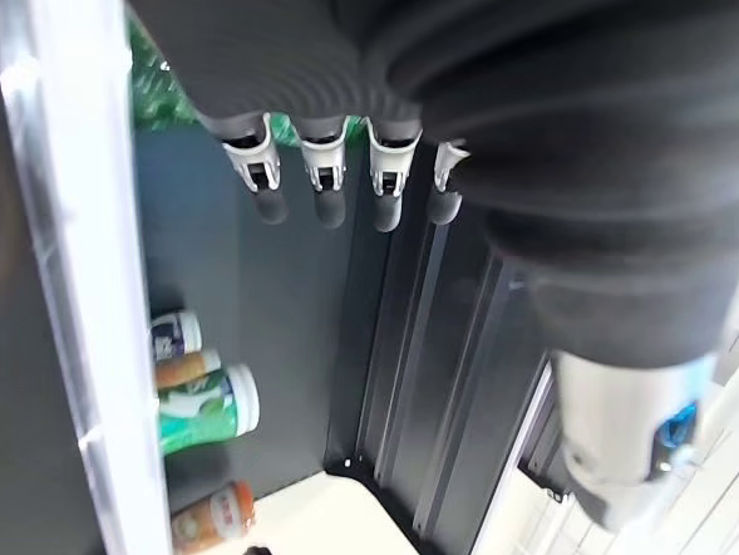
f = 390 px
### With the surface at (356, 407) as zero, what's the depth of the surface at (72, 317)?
-0.501m

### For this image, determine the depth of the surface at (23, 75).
0.169m

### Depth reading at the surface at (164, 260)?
0.443m

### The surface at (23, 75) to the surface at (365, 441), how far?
0.682m

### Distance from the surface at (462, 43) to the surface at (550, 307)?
0.044m

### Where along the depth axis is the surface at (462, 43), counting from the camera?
0.053m

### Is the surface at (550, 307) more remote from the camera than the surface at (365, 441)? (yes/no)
No

